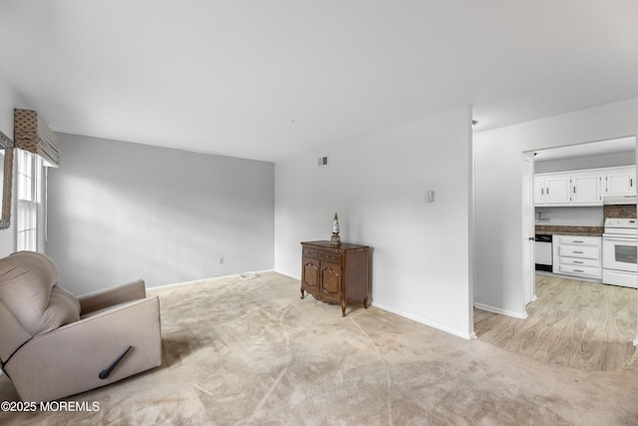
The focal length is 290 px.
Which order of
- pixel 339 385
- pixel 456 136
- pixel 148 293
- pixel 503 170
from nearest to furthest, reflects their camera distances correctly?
pixel 339 385
pixel 456 136
pixel 503 170
pixel 148 293

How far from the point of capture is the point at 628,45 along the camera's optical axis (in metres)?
1.87

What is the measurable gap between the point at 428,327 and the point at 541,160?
487cm

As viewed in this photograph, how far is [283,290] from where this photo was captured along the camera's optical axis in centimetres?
460

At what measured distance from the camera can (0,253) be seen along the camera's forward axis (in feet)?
7.63

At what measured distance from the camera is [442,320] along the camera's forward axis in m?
3.13

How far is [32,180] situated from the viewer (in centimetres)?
341

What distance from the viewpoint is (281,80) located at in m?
2.40

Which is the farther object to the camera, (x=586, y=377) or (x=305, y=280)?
(x=305, y=280)

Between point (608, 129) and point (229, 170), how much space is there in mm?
5300

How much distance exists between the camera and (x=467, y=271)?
2920 mm

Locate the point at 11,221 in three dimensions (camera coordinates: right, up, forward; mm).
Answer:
(-2792, -81, 2590)

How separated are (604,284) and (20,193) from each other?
846 cm

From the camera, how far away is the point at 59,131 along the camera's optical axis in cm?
392

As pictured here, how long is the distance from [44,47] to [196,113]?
1.35 metres

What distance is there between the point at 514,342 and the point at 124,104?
4.60 meters

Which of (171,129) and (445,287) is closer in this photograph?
(445,287)

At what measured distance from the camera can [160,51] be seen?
196cm

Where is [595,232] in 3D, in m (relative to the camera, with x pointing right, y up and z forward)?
(5.17, -0.37, 5.33)

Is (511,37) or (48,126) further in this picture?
(48,126)

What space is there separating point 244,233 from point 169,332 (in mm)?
2796

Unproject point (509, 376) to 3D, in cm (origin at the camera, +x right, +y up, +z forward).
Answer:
(149, -127, 222)

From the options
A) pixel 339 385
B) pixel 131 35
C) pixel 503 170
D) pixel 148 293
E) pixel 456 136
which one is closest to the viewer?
pixel 131 35
